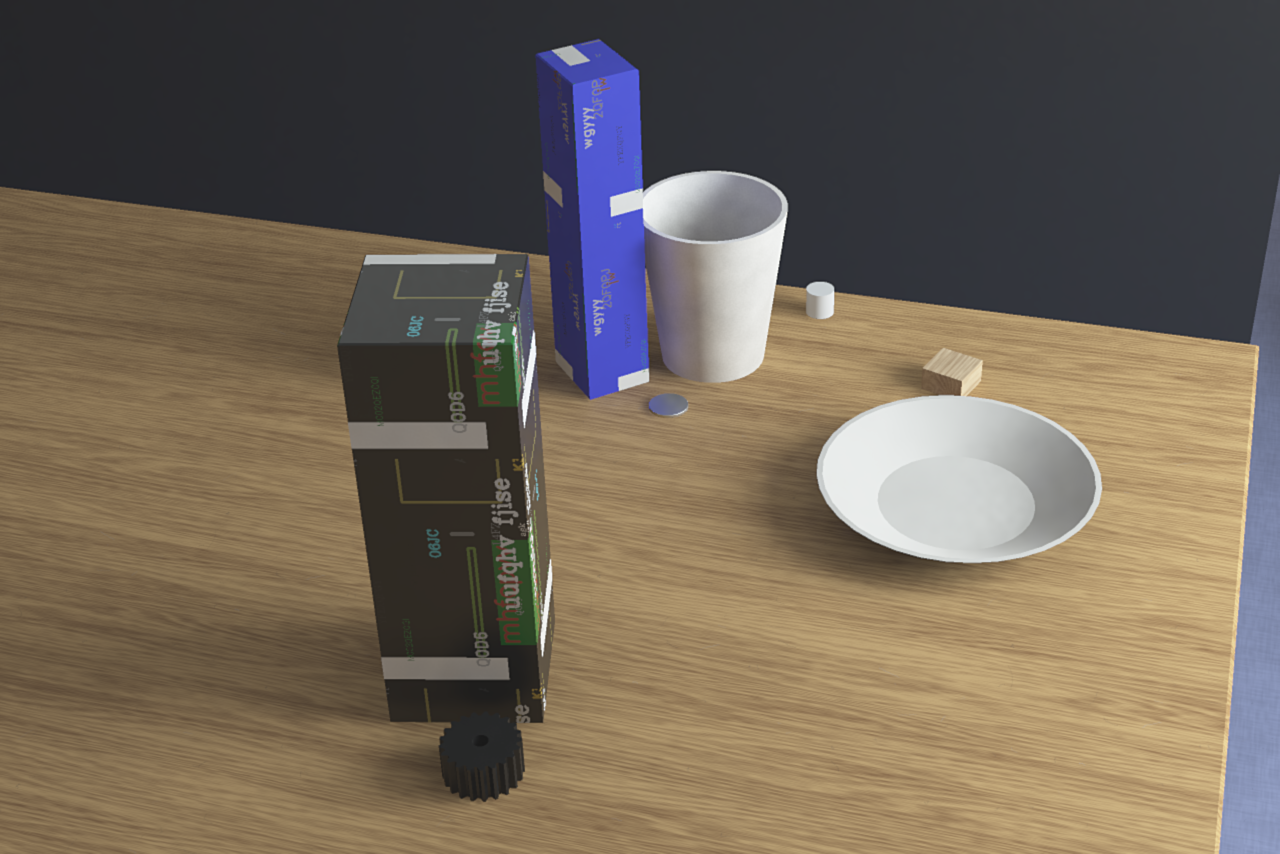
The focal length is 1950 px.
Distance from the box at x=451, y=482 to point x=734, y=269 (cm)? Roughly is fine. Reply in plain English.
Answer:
roughly 31 centimetres
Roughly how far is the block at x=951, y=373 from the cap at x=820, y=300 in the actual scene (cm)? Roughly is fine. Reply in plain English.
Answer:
I get 11 centimetres.
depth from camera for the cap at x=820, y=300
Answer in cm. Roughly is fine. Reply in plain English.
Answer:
That's 118 centimetres.
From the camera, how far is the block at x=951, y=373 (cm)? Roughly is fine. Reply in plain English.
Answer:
Roughly 111 centimetres.
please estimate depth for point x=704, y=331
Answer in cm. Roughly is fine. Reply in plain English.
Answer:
It's about 111 centimetres away.
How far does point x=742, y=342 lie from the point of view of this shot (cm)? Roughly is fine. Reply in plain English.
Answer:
About 112 centimetres from the camera.
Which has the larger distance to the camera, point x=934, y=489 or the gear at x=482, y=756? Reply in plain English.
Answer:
Point x=934, y=489 sits farther back.
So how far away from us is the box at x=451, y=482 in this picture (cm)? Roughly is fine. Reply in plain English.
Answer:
Looks like 83 centimetres.
